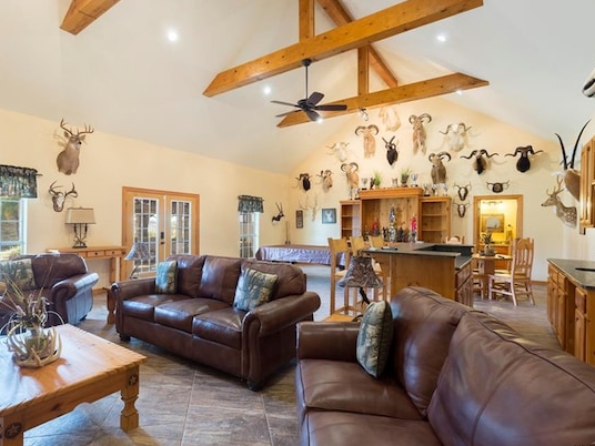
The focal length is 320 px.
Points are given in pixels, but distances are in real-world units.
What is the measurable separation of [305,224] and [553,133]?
6.27m

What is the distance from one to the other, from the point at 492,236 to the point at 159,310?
25.5 feet

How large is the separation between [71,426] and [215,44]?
207 inches

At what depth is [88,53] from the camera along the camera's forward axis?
14.2 ft

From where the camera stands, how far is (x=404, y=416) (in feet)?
4.80

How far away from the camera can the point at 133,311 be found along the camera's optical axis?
10.5 feet

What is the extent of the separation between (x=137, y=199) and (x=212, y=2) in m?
3.76

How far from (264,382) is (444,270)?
195 centimetres

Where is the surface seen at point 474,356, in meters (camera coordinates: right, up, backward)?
(0.67, -0.51, -1.24)

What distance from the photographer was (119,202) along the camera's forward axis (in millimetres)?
5913

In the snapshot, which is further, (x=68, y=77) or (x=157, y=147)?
(x=157, y=147)

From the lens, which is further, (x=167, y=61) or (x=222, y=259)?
(x=167, y=61)

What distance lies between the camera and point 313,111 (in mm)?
5051

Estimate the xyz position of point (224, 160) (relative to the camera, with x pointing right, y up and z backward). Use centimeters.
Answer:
(-190, 162, -816)

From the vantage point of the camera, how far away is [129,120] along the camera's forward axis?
224 inches

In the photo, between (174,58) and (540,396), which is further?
(174,58)

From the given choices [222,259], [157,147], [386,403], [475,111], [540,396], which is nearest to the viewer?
[540,396]

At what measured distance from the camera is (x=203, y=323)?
271 cm

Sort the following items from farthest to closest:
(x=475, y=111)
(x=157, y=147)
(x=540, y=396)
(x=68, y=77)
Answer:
(x=475, y=111) → (x=157, y=147) → (x=68, y=77) → (x=540, y=396)

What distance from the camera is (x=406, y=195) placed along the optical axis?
8181mm

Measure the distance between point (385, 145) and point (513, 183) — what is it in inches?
122

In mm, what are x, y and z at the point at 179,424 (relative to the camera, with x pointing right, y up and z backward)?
(-793, -1345, -2061)

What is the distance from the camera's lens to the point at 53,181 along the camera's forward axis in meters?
4.98
